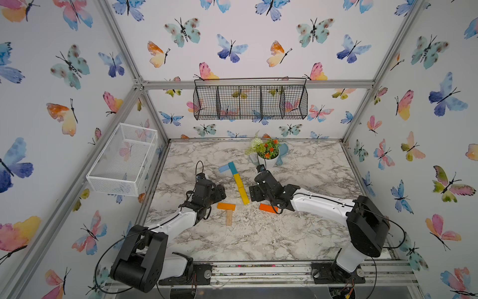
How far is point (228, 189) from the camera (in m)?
1.008
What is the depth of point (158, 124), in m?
1.144
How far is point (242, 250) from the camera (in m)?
0.819
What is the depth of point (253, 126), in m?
1.190
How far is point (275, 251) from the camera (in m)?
0.816
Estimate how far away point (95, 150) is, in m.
0.651
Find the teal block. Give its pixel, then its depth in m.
(231, 164), 1.111 m
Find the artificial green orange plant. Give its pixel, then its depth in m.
(268, 149), 0.983 m
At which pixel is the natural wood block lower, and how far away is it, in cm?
(229, 212), 91.6 cm
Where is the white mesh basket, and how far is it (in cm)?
(127, 155), 89.3 cm
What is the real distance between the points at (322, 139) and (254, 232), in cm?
78.5
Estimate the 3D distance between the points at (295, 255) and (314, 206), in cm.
38.2
